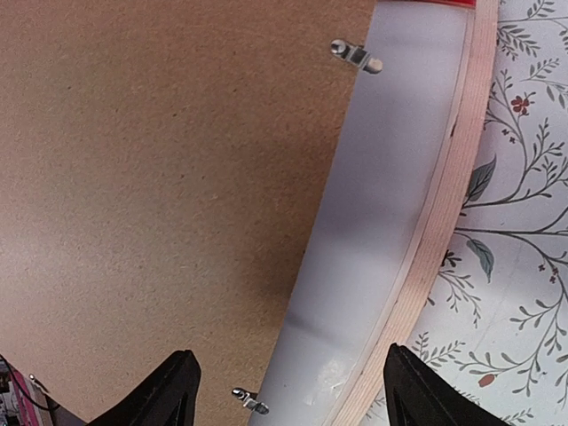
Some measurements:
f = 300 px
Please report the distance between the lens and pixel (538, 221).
Approx. 13.4 cm.
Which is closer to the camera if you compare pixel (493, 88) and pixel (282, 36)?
Pixel (282, 36).
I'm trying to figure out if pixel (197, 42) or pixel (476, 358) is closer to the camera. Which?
Pixel (197, 42).
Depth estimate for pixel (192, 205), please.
Approx. 12.7 cm.
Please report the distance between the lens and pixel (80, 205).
Approx. 13.4 cm.
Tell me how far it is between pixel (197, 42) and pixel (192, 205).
Approx. 7.3 cm.
